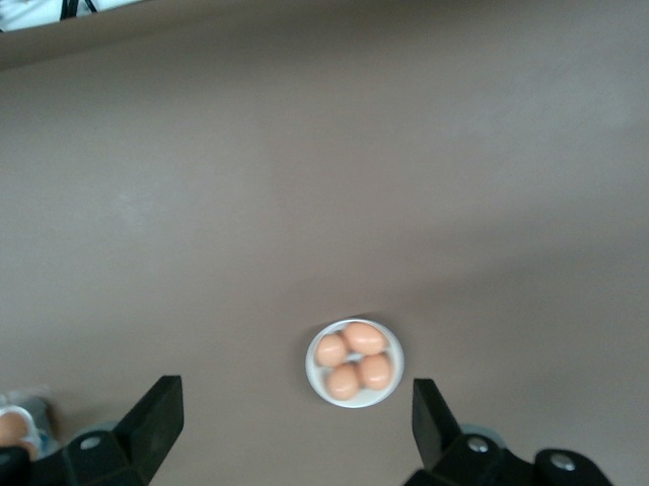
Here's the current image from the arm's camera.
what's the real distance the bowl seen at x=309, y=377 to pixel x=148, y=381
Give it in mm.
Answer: About 236mm
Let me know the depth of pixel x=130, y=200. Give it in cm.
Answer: About 52.8cm
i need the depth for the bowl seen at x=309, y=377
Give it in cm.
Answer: About 51.3cm
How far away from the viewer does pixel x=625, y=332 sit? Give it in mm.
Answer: About 555mm
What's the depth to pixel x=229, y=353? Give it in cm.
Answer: About 55.1cm
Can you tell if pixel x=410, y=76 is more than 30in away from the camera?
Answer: Nope
